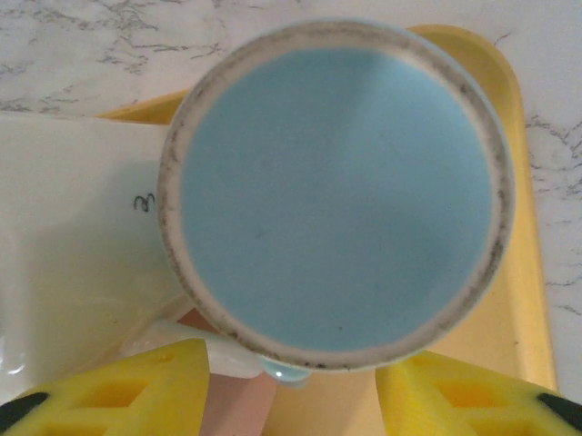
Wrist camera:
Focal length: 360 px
Trimming a strip off just one side edge, which side, right or left, would you crop to cut out the white mug at (73, 227) but keep the upside-down light blue ceramic mug at (336, 194)?
Answer: Left
Cropping steadily from the left border, which object starts losing pixels first: the white mug at (73, 227) or the upside-down light blue ceramic mug at (336, 194)?
Answer: The white mug
